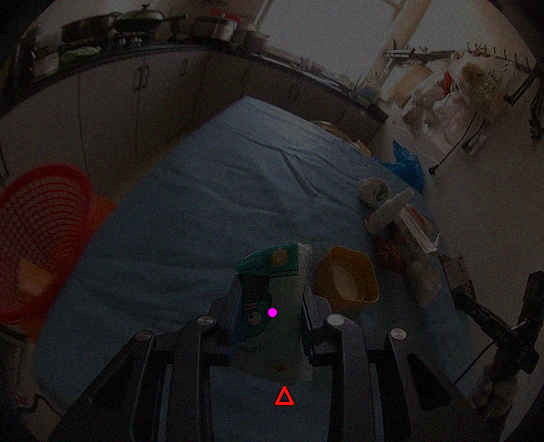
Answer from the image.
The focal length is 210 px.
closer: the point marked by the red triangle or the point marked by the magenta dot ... The point marked by the magenta dot
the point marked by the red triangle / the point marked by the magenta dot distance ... 97 mm
